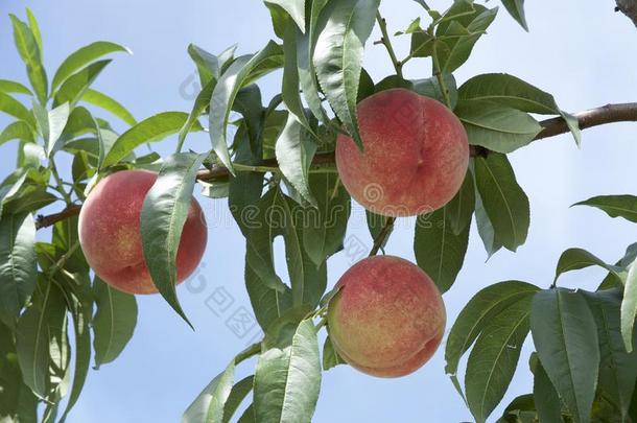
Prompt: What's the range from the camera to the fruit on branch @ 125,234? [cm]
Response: 86.9

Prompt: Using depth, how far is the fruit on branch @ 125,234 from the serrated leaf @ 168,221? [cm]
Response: 13.0

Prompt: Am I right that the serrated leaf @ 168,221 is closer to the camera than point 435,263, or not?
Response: Yes.

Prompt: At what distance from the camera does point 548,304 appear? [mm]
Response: 781

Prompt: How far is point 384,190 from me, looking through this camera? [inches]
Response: 30.9

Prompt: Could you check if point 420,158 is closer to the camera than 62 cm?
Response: No.

